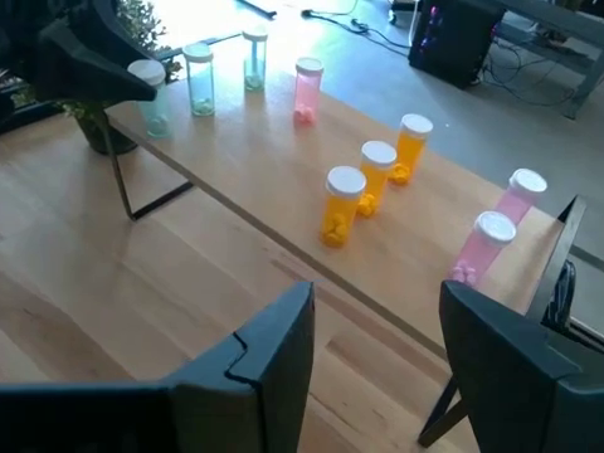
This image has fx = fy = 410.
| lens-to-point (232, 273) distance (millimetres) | 468 |
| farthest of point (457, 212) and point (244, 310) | point (244, 310) |
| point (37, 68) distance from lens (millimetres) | 300 |
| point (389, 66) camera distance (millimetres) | 2647 |
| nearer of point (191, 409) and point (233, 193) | point (191, 409) |
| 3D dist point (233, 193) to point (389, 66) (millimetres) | 2604 |
